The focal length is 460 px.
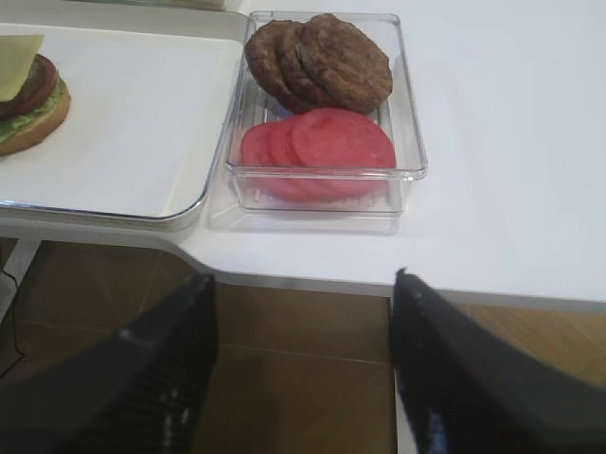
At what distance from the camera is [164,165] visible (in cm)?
36.4

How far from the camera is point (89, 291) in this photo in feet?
4.049

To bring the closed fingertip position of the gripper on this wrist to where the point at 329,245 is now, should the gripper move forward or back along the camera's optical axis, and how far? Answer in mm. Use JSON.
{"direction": "forward", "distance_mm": 205}

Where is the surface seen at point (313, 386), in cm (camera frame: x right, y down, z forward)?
(1.9, 41.3, 110.4)

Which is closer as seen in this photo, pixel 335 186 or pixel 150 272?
pixel 335 186

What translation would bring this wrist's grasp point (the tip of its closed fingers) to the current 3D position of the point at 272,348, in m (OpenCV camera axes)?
(-0.084, 0.307, 1.039)

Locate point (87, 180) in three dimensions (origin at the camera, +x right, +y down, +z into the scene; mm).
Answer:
(-165, -25, 352)

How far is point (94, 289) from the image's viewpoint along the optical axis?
1.238 m

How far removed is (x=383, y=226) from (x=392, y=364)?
2.920 ft

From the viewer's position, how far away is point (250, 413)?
3.493 feet

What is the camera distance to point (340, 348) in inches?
45.67

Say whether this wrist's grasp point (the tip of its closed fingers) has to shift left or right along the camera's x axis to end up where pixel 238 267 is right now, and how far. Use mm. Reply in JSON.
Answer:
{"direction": "left", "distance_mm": 45}

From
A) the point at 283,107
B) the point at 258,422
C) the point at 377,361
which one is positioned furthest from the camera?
the point at 377,361

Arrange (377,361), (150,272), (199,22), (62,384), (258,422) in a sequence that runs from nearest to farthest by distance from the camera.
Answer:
(62,384) → (199,22) → (258,422) → (377,361) → (150,272)

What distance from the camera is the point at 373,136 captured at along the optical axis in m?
0.360

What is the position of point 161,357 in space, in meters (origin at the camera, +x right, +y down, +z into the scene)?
(-0.025, 0.025, 0.079)

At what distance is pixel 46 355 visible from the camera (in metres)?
1.126

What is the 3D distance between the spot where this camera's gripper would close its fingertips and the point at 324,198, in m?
0.217

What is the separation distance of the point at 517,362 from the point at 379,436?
1083mm

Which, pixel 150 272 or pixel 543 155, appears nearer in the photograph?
pixel 543 155

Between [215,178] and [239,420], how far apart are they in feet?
2.844

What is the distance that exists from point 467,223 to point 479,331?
0.267m

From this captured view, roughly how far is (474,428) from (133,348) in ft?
0.183

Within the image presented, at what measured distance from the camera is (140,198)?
13.49 inches

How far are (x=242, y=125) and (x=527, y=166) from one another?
23.6cm

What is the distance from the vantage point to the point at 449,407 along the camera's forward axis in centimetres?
8.0

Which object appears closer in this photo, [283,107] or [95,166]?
[95,166]
